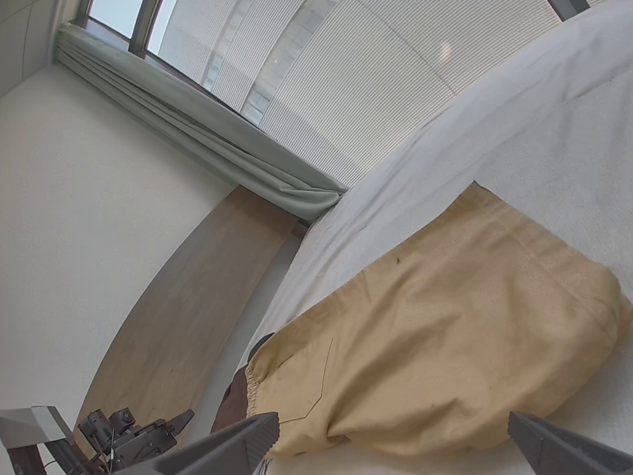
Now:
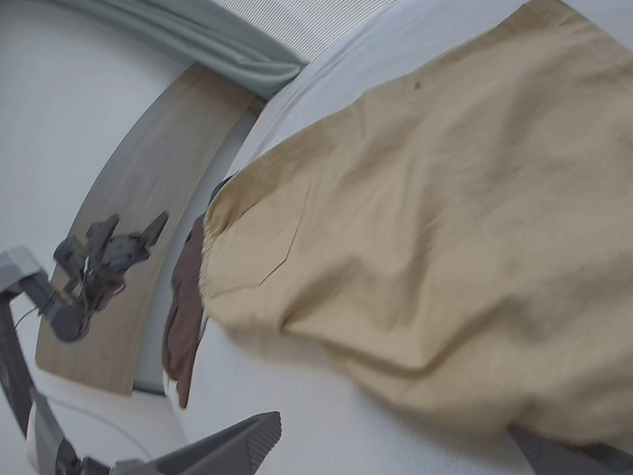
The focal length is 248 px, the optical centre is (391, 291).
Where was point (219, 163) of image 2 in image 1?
[263, 290]
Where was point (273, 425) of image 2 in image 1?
on the gripper
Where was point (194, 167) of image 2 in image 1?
[238, 295]
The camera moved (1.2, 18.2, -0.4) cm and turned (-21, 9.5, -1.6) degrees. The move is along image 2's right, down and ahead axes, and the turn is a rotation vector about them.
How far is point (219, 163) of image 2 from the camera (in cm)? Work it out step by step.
Same point in image 1: (263, 290)
Lens distortion: too large to triangulate
Estimated depth ≈ 89.5 cm
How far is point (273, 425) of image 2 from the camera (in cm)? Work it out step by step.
Same point in image 1: it moves with the camera, so can't triangulate
Estimated depth ≈ 8.4 cm
